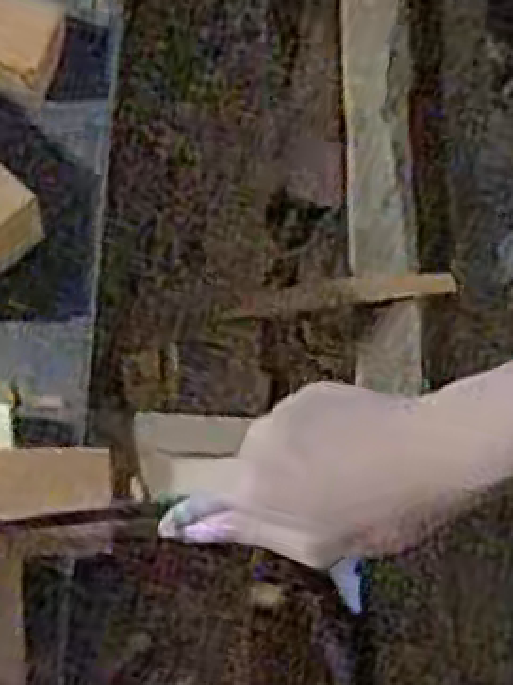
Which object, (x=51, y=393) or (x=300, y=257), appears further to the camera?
(x=300, y=257)

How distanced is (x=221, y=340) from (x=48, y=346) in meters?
0.127

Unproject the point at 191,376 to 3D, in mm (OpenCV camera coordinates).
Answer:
(-40, 21, 696)

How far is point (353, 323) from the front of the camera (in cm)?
73.8

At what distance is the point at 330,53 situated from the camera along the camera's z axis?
2.651 feet

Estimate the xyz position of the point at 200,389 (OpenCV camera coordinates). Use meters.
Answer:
(-0.034, 0.028, 0.694)

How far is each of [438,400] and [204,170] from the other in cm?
35.5

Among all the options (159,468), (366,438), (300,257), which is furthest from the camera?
(300,257)

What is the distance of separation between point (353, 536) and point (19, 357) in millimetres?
257

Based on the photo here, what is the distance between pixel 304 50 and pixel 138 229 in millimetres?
186

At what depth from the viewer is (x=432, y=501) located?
1.394ft

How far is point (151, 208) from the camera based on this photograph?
0.732 m

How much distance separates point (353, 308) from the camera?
0.739 meters

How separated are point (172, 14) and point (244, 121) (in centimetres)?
8.7

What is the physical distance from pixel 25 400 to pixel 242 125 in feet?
0.875

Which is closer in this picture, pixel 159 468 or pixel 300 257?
pixel 159 468

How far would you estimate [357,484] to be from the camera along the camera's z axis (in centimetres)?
43.2

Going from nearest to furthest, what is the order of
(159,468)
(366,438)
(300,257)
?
(366,438) < (159,468) < (300,257)

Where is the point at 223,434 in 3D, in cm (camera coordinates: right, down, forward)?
(-1.8, 5.0, 62.2)

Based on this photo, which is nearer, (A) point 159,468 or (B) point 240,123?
(A) point 159,468

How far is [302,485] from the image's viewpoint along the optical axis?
436mm

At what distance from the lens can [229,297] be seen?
725 mm

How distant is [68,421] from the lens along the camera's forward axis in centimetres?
61.3
